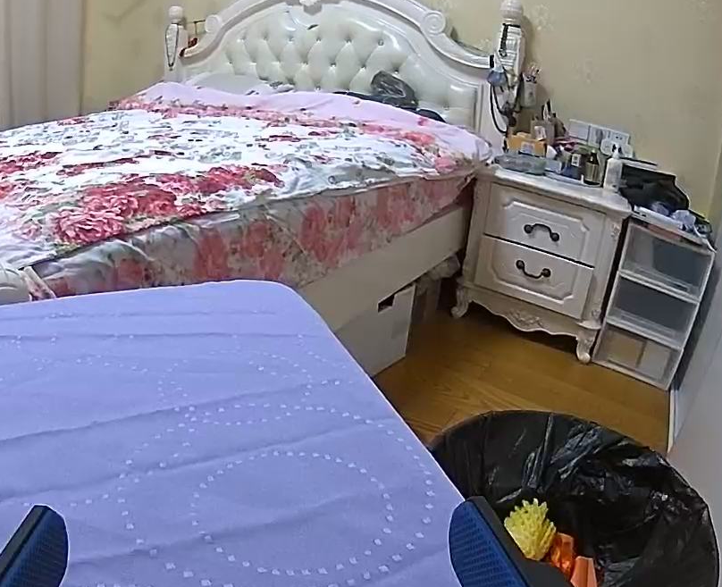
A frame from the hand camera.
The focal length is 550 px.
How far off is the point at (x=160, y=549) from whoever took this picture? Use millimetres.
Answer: I'd say 219 millimetres.
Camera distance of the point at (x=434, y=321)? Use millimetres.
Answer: 1930 millimetres or so.
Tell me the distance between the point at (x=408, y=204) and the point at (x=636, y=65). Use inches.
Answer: Best guess: 48.2 inches.
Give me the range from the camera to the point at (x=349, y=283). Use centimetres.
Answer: That's 127.2 centimetres.
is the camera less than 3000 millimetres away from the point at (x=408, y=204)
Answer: yes
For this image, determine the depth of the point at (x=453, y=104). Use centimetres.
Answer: 211.6 centimetres from the camera.
